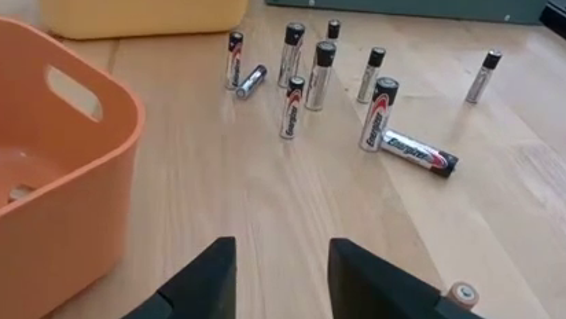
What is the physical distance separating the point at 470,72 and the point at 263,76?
20.6 centimetres

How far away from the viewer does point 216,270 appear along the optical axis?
84 millimetres

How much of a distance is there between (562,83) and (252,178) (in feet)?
1.121

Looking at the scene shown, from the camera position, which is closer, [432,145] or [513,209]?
[513,209]

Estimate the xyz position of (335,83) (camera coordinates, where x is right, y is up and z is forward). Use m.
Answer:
(0.043, 0.063, 0.383)

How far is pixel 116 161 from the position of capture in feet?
0.488

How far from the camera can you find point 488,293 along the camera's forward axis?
0.232m

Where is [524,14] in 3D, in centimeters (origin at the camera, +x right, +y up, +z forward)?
(28.1, 17.0, 55.5)

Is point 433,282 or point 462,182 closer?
point 433,282

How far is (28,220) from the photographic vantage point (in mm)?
131

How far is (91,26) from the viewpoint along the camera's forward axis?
35.9 centimetres

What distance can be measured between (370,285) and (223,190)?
0.187 m

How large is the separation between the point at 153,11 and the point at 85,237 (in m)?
0.264

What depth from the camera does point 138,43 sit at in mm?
387

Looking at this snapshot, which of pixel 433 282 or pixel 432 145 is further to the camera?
pixel 432 145

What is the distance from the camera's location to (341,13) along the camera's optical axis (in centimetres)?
51.3

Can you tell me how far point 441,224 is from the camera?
0.266 m

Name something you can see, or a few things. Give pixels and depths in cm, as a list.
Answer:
- loose cylindrical batteries (323, 70): 32.4 cm
